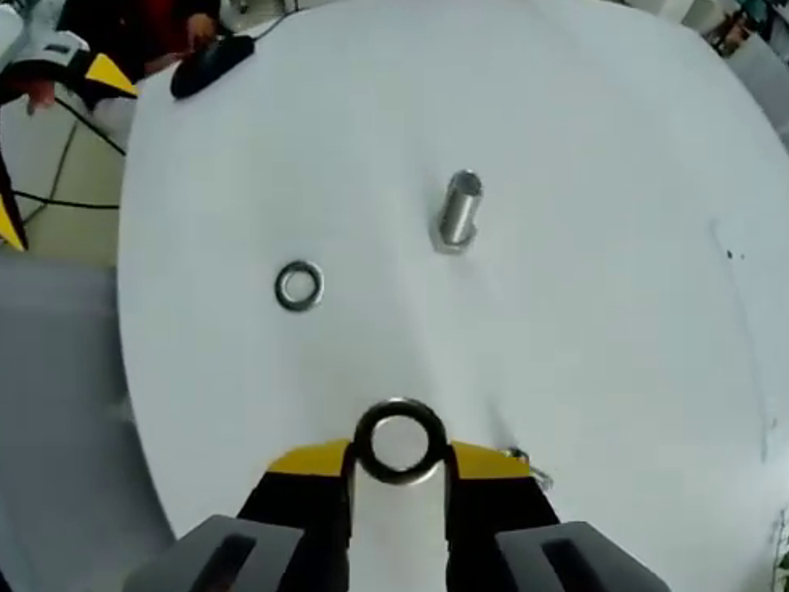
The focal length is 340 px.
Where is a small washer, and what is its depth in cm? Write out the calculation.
Location: (299, 267)
Edge pixels: (299, 260), (299, 312)
Span in pixels = 312 - 260 = 52 px
Physical span ~ 3.6 cm
Distance = focal length * physical span / span in pixels = 340 * 3.6 / 52 = 23.5 cm
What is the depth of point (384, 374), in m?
0.213
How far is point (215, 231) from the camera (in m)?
0.242
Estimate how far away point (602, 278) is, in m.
0.224
